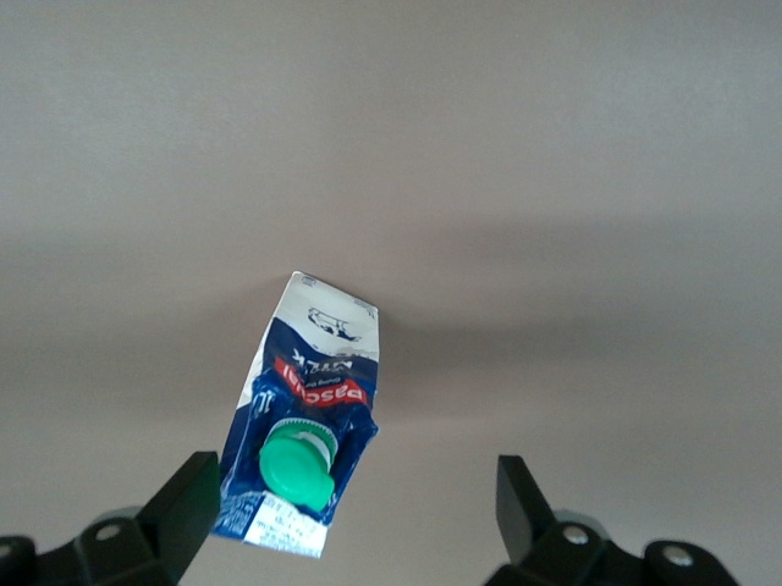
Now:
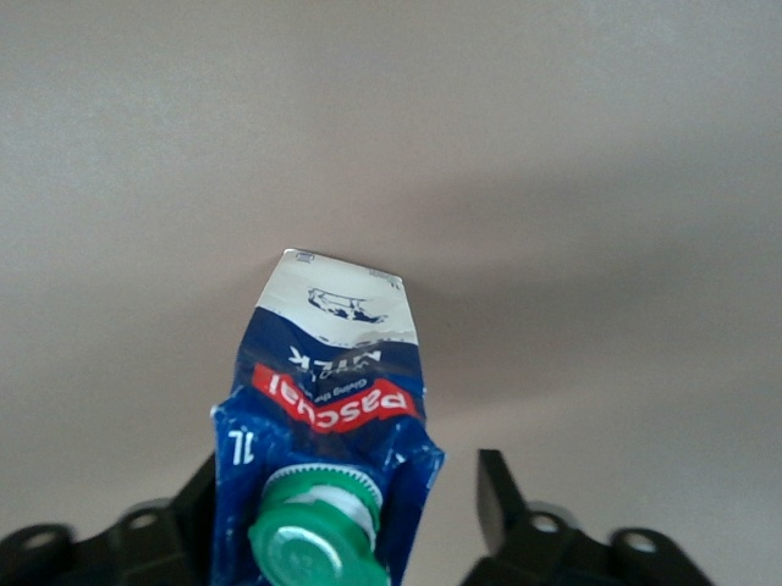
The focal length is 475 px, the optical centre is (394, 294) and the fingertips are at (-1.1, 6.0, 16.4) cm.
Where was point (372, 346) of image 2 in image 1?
[347, 357]
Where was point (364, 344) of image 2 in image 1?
[342, 355]
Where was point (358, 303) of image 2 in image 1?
[342, 324]
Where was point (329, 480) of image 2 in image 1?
[310, 430]
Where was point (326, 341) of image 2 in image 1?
[317, 348]
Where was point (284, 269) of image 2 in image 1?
[292, 288]
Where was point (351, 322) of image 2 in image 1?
[335, 338]
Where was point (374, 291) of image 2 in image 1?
[355, 316]
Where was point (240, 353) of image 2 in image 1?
[265, 347]
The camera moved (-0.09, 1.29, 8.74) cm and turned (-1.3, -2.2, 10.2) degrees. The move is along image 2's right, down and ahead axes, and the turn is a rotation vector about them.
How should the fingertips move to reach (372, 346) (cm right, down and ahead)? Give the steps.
In image 1: (347, 357)
Lens distortion: small
With the camera's turn undone = (347, 357) rotated by (1.3, 2.2, -10.2) degrees = (376, 352)
Disparity in y = 352 − 346 = 6 px, too small to triangulate
Estimated depth ≈ 19.1 cm
Right of the camera = (x − centre x) × depth ÷ focal length = (372 − 394) × 19.1 ÷ 475 = -0.9 cm
Down from the camera = (y − centre y) × depth ÷ focal length = (346 − 294) × 19.1 ÷ 475 = 2.1 cm
From the fingertips = (right, down, depth) − fingertips = (-0.9, 2.1, 19.1) − (-1.1, 6.0, 16.4) = (0.2, -3.9, 2.7) cm
Between the fingers? no
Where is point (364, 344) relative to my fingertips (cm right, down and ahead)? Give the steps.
In image 1: (342, 355)
Lens distortion: small
With the camera's turn undone = (342, 355) rotated by (1.3, 2.2, -10.2) degrees = (371, 351)
Disparity in x = 371 − 364 = 7 px, too small to triangulate
Estimated depth ≈ 19.4 cm
Right of the camera = (x − centre x) × depth ÷ focal length = (364 − 394) × 19.4 ÷ 475 = -1.2 cm
Down from the camera = (y − centre y) × depth ÷ focal length = (344 − 294) × 19.4 ÷ 475 = 2.0 cm
From the fingertips = (right, down, depth) − fingertips = (-1.2, 2.0, 19.4) − (-1.1, 6.0, 16.4) = (-0.1, -4.0, 3.0) cm
Between the fingers? no
